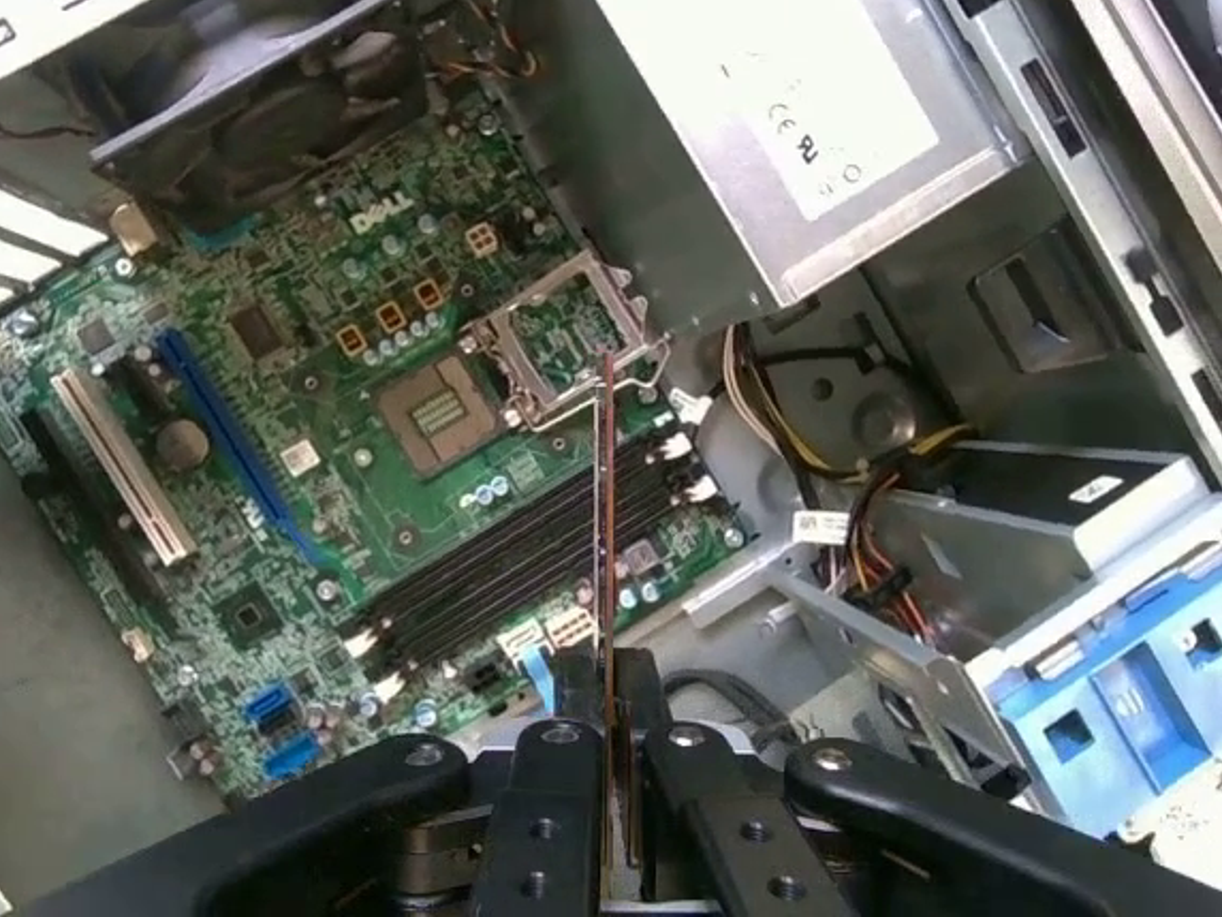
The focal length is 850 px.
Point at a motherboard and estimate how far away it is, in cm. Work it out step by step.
Pixel: (315, 490)
Endpoints: (101, 600), (638, 300)
Size in pixels = √((638 - 101)² + (600 - 300)²) = 615 px
Actual size ≈ 24.9 cm
Distance from the camera = focal length · actual size / size in pixels = 850 · 24.9 / 615 = 34.4 cm
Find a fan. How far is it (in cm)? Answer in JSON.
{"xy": [257, 73], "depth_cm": 20.8}
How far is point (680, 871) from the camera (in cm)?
9.8
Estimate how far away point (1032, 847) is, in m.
0.087
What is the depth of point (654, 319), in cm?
33.8
